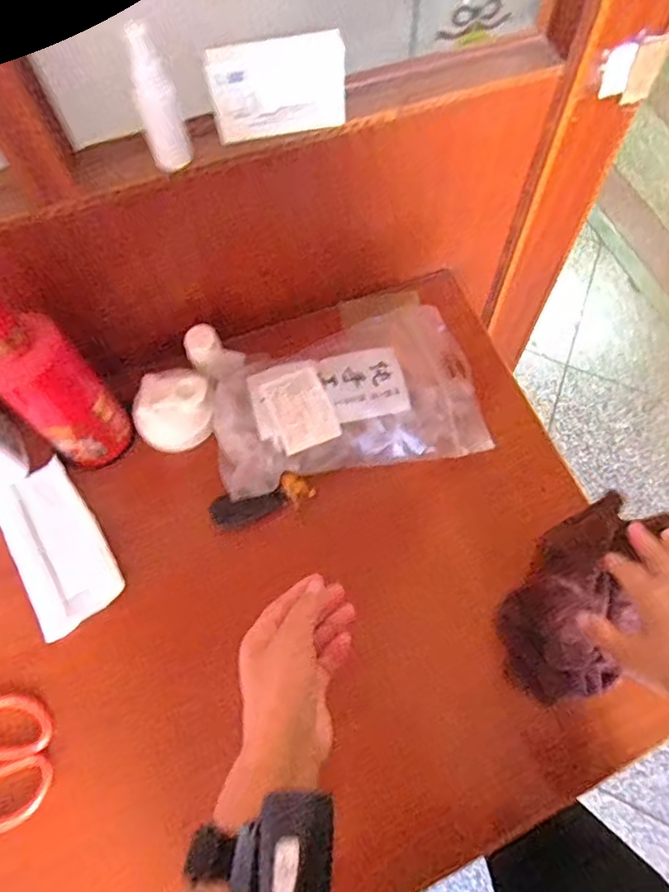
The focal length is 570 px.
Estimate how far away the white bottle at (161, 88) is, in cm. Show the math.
Edges: (132, 21), (176, 172)
True size ≈ 12.1 cm
Size in pixels = √((176 − 132)² + (172 − 21)²) = 157 px
Depth = focal length × true size ÷ size in pixels = 570 × 12.1 ÷ 157 = 43.9 cm
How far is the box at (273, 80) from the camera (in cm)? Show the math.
Edges: (210, 98), (345, 76)
True size ≈ 11.0 cm
Size in pixels = √((345 − 210)² + (98 − 76)²) = 137 px
Depth = focal length × true size ÷ size in pixels = 570 × 11.0 ÷ 137 = 45.8 cm
